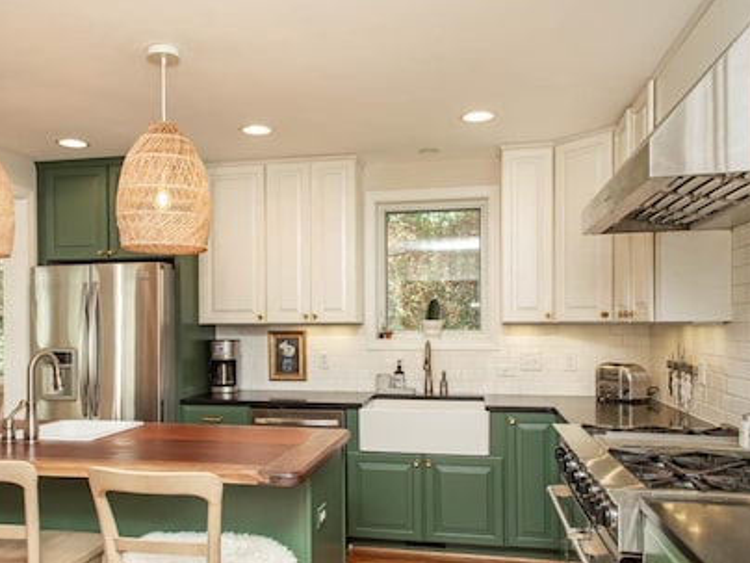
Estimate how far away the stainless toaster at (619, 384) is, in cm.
374.4
